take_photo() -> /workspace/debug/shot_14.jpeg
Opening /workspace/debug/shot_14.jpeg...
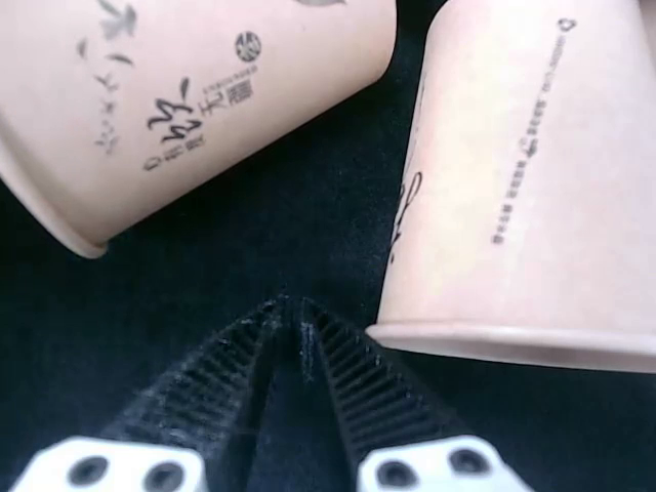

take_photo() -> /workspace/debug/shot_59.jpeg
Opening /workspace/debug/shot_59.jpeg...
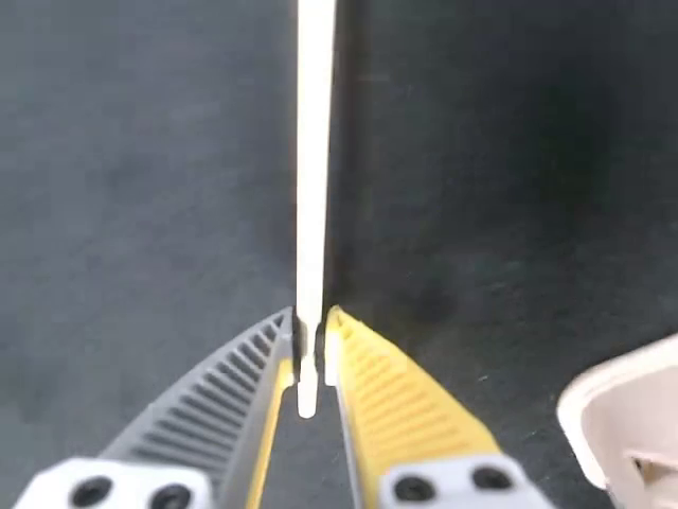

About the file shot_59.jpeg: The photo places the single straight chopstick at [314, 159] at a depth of 4.0 in.
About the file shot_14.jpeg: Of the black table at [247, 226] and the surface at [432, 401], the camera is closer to the surface at [432, 401].
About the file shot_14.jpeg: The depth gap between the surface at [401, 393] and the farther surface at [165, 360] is 1.7 in.
